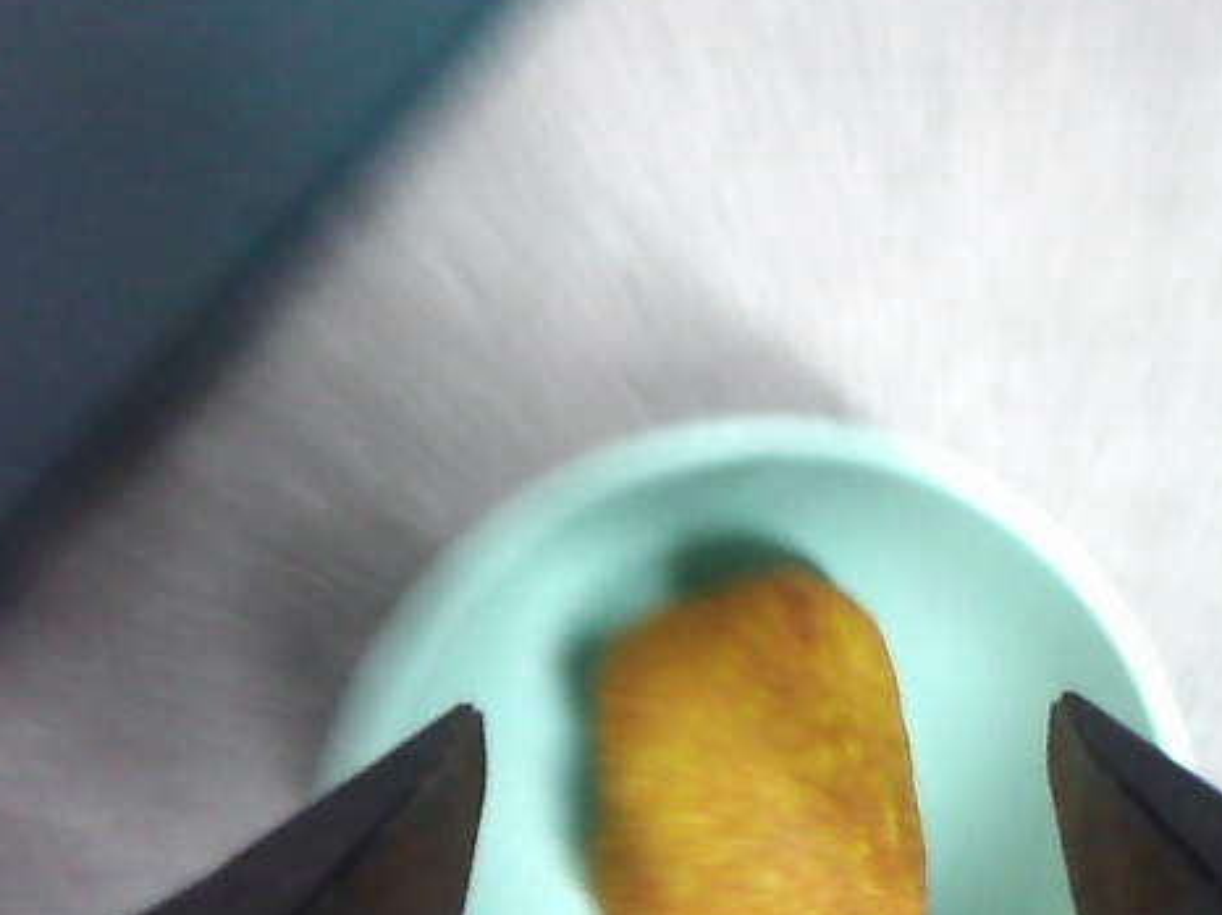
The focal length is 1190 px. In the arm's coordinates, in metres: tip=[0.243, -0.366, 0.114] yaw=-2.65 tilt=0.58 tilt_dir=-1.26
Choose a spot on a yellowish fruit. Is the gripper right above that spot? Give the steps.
Yellowish fruit: at (759, 837)
Where the gripper would land: (737, 726)
Error right in the image ≈ 0.003 m
Error up in the image ≈ -0.016 m
Image right, in the arm's axes = (cos(yaw), sin(yaw)) = (cos(-2.65), sin(-2.65)) = (-0.882, -0.472)
Image up, in the arm's axes = (-sin(yaw), cos(yaw)) = (0.472, -0.882)
Move = error right · image right + error up · image up = 0.003 · (-0.882, -0.472) + (-0.016) · (0.472, -0.882) = (-0.010, 0.013) m
New position = tip + move = (0.243, -0.366) + (-0.010, 0.013) = (0.233, -0.353) m
Length of the move = √((-0.010)² + 0.013²) = 0.016 m
Lined up (within 0.02 m)? 0.016 < 0.02, so yes
